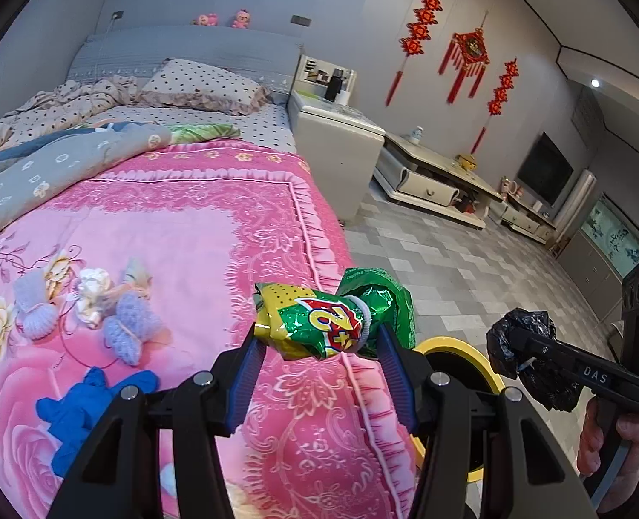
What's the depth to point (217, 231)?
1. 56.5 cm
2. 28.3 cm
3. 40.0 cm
3.
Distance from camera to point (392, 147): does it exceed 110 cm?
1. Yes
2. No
1.
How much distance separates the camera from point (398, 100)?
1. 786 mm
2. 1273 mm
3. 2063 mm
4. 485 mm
3.
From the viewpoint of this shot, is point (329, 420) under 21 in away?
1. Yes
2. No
1.
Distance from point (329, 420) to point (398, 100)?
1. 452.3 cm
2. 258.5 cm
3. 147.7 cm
2.
